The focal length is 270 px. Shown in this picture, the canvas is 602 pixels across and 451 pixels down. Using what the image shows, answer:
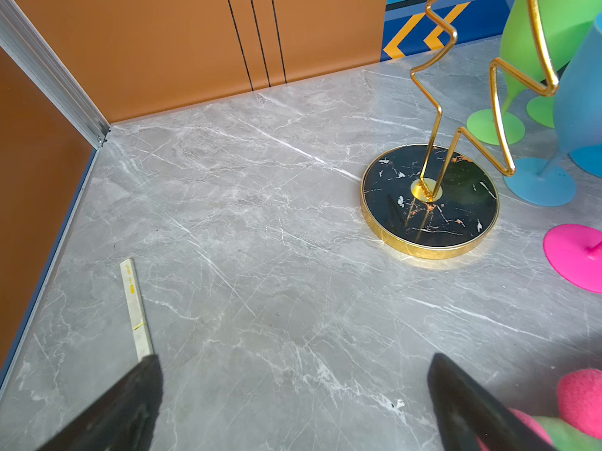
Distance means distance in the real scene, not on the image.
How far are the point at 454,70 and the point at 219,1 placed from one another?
1.401 feet

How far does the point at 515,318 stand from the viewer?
0.27 meters

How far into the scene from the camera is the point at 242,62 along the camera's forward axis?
0.52 meters

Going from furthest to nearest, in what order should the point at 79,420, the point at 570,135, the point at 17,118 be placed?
the point at 17,118 → the point at 570,135 → the point at 79,420

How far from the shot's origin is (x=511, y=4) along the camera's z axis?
0.52m

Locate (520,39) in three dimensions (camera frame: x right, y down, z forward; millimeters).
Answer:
(237, -188, 289)

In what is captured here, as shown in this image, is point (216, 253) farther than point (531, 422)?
Yes

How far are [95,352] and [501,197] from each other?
50.6cm

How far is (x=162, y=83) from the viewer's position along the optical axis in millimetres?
529

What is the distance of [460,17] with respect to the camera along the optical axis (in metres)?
0.52

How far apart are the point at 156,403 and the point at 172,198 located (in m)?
0.36

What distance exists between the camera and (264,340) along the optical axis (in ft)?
0.94

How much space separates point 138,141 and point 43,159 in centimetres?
14.6

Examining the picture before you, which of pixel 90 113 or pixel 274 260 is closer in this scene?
pixel 274 260

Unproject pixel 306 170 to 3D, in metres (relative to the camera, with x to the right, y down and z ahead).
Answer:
(0.007, -0.078, 0.402)

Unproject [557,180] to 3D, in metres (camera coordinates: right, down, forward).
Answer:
(0.315, -0.052, 0.336)

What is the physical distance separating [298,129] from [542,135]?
353 millimetres

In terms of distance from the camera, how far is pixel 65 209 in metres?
0.47

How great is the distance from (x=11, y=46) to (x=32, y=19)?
5.3cm

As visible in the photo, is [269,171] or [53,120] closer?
[269,171]

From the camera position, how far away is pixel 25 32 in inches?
16.44

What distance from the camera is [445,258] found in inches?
11.98

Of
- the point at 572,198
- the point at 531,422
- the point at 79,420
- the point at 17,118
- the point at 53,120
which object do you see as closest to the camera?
the point at 79,420
